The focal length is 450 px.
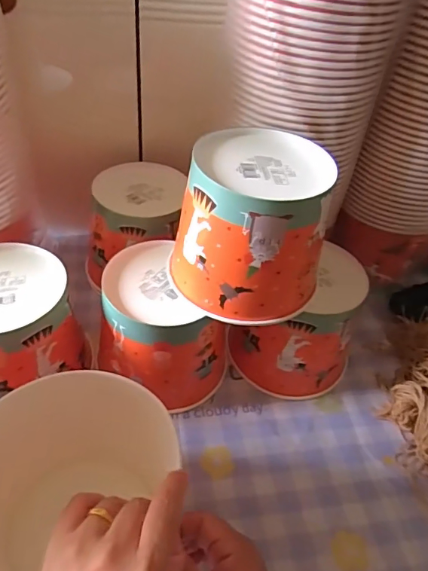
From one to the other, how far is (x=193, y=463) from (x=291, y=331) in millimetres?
174

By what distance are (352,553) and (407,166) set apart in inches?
16.47

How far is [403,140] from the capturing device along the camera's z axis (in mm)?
509

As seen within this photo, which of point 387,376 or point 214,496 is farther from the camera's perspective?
point 387,376

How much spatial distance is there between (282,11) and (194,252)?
229 millimetres

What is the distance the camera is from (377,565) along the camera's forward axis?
417mm

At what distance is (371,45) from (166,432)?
388 millimetres

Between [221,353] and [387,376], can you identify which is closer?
[221,353]

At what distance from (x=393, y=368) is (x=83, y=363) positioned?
0.40 m

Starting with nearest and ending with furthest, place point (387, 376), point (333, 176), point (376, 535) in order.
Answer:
point (333, 176), point (376, 535), point (387, 376)

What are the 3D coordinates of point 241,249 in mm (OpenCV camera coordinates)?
(24, -31, 389)

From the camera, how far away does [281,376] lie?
517 millimetres

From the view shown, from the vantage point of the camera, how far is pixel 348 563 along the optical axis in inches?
16.46

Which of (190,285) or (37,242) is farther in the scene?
(37,242)

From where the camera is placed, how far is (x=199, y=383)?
0.50 m

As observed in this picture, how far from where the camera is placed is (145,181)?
2.022 ft

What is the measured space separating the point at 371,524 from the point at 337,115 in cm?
41.2

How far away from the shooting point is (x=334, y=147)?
480 mm

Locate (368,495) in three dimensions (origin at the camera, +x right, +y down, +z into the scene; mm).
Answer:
(162, 219, 466)

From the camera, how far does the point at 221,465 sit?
1.548 feet

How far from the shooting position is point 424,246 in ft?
1.96

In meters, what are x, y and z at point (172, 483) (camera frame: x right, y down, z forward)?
(-0.025, 0.123, 0.276)

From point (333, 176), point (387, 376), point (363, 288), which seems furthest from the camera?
point (387, 376)
